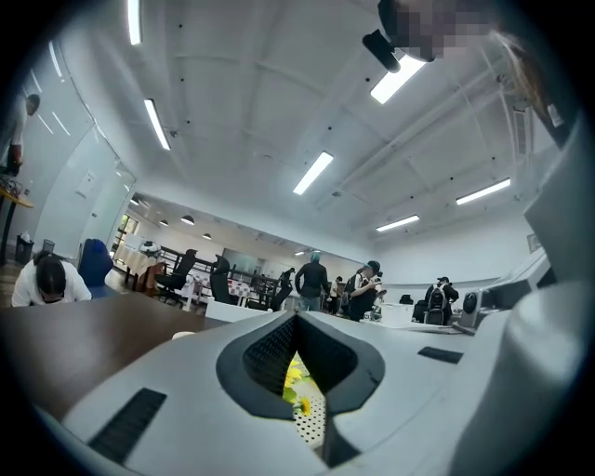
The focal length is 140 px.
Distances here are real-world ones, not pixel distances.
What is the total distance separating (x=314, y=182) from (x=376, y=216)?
213.3 centimetres

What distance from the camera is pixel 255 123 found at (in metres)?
2.247

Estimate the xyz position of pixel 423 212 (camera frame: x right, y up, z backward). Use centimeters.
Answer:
(341.6, 67.3, -302.7)

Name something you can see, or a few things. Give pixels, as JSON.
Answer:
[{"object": "flowers", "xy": [295, 377]}]

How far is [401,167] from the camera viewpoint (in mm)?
2272

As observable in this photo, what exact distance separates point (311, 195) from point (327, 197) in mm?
467

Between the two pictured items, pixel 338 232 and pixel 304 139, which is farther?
pixel 338 232

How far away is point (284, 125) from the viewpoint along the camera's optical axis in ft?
7.275

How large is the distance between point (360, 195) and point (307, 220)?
5.457 feet

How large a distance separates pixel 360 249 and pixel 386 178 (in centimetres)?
271.6

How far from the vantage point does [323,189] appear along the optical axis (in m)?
3.556

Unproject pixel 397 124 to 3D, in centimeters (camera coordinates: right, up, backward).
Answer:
(161.5, 183.5, -160.8)

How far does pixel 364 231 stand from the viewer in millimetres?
4749

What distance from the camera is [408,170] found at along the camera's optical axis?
88.70 inches

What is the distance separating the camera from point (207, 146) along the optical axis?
2801 millimetres

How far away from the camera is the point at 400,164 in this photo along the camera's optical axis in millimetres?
2203

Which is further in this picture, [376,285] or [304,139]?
[304,139]
